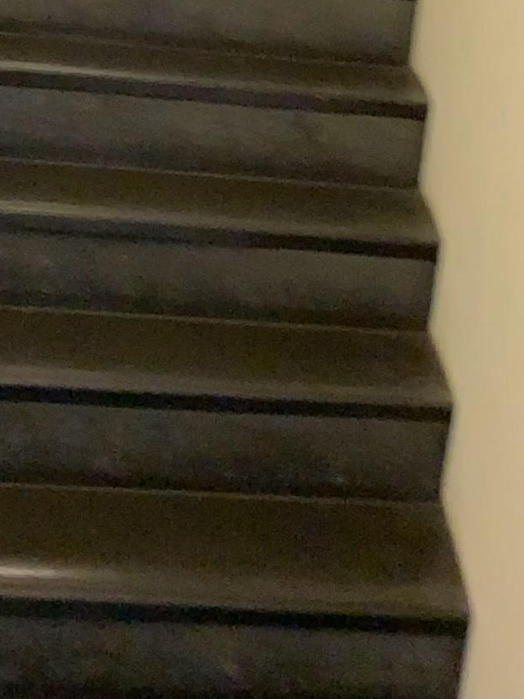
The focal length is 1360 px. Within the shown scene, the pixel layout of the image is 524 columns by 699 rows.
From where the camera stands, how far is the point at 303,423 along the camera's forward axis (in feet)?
6.76

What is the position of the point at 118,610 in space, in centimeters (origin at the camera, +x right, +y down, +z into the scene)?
(-19, 34, 187)

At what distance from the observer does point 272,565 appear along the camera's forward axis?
6.34 ft

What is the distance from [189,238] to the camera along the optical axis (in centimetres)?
224

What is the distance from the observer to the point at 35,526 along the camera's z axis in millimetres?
1971

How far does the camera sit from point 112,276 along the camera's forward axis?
2219 millimetres

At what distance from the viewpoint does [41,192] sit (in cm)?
230

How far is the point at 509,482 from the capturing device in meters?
1.64

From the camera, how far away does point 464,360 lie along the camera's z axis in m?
1.93

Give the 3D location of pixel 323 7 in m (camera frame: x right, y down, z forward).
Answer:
(0.12, -0.69, 2.69)

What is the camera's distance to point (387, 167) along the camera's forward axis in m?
2.43
